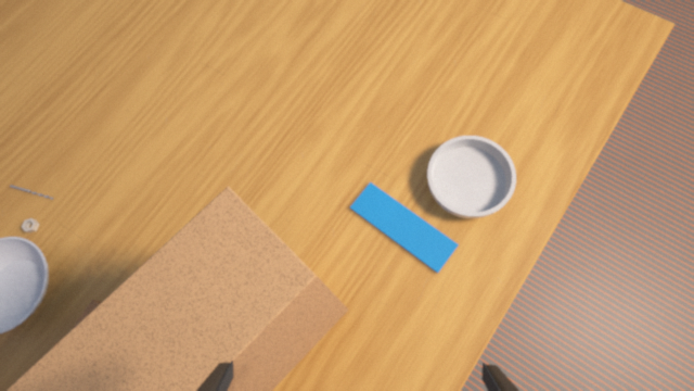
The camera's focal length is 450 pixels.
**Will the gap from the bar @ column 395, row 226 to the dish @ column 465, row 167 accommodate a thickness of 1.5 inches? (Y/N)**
N.

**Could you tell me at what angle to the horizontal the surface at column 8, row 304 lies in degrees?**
0 deg.

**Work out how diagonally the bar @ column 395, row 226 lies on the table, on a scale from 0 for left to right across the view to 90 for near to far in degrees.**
39 deg.

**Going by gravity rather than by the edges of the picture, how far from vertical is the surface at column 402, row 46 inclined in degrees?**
90 deg.

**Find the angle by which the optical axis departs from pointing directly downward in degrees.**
19 deg.

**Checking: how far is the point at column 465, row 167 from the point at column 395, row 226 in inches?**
3.7 inches.

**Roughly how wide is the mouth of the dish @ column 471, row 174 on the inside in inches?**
3.0 inches.

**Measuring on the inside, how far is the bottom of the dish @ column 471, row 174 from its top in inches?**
0.6 inches.

